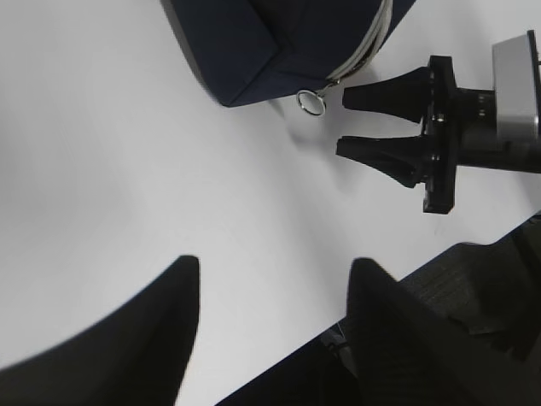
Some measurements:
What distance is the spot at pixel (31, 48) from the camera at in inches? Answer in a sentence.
The spot at pixel (31, 48) sits 13.4 inches from the camera.

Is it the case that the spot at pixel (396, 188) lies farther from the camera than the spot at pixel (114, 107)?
yes

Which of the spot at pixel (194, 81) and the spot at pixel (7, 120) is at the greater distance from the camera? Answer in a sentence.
Between the spot at pixel (194, 81) and the spot at pixel (7, 120), the greater distance from the camera belongs to the spot at pixel (194, 81).

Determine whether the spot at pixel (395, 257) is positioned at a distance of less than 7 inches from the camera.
no

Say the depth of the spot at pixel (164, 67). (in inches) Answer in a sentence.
The camera is separated from the spot at pixel (164, 67) by 14.8 inches.

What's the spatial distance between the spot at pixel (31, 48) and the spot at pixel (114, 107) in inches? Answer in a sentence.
Taking depth into account, the spot at pixel (31, 48) and the spot at pixel (114, 107) are 3.1 inches apart.

